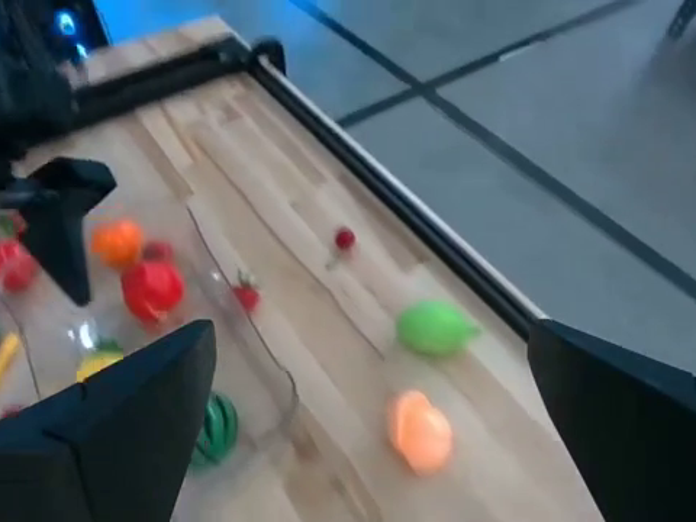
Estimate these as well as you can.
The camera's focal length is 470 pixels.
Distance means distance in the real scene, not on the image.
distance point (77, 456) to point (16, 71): 0.259 metres
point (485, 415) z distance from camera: 0.439 metres
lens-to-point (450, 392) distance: 0.451 metres
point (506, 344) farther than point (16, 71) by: 0.243 metres
